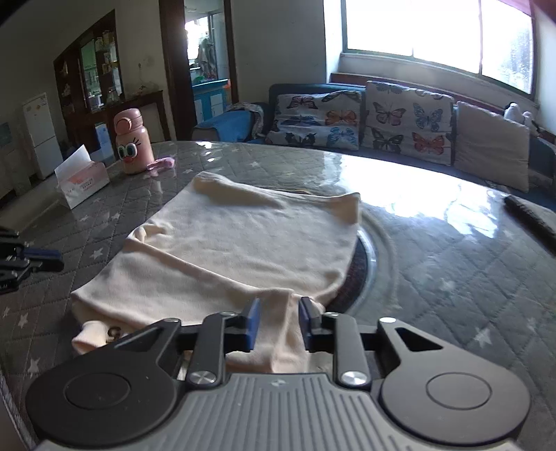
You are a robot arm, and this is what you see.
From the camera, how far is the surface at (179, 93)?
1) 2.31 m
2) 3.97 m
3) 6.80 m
1
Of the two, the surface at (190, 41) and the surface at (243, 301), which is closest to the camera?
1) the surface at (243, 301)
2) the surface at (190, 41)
1
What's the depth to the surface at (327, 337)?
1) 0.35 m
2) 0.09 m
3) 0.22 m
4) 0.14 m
2
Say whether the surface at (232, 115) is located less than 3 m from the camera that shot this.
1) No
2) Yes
2
